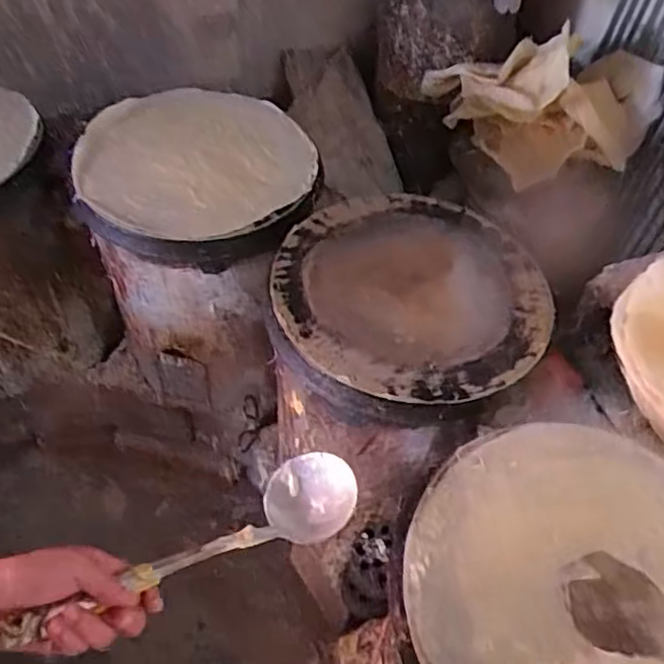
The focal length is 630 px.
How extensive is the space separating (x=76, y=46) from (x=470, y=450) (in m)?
1.53

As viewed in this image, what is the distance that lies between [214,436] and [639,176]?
1.32m

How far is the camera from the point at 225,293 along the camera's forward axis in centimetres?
105.6

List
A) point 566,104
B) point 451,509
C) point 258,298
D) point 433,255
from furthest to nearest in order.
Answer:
1. point 566,104
2. point 258,298
3. point 433,255
4. point 451,509

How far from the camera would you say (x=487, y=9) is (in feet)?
5.91

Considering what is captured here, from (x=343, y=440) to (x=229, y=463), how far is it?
0.72 metres

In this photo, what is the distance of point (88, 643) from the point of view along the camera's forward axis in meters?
0.44

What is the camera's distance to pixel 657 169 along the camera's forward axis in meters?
1.67

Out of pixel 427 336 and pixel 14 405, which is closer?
pixel 427 336

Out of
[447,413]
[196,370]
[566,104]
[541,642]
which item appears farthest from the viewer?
[566,104]

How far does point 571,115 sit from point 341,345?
1.07 metres

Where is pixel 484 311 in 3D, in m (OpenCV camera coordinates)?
(0.212, -0.029, 0.872)

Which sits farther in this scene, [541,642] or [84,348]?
[84,348]

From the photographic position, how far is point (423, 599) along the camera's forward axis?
0.61 m

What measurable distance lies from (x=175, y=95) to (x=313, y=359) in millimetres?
666

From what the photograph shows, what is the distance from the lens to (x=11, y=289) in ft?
3.62

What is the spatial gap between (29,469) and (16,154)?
91.6 cm

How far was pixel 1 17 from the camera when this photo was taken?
5.034 feet

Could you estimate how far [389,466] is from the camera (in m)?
0.93

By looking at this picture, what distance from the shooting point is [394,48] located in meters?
1.68

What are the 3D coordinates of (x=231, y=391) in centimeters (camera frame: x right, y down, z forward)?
(-20.8, 12.2, 129.6)

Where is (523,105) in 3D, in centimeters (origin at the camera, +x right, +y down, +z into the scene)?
(46.6, -54.9, 152.1)

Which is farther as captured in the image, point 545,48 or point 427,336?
point 545,48
